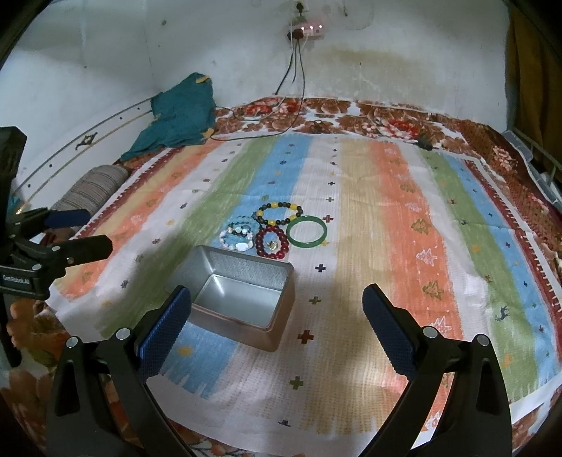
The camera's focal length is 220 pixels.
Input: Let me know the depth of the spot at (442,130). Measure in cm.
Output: 66.3cm from the camera.
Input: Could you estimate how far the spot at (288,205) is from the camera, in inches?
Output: Maybe 17.0in.
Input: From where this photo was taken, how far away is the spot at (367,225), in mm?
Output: Around 374mm.
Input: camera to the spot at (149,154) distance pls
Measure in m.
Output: 0.803m or so.
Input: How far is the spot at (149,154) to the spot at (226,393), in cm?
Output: 96.8cm or so.
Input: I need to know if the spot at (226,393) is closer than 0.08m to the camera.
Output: nope
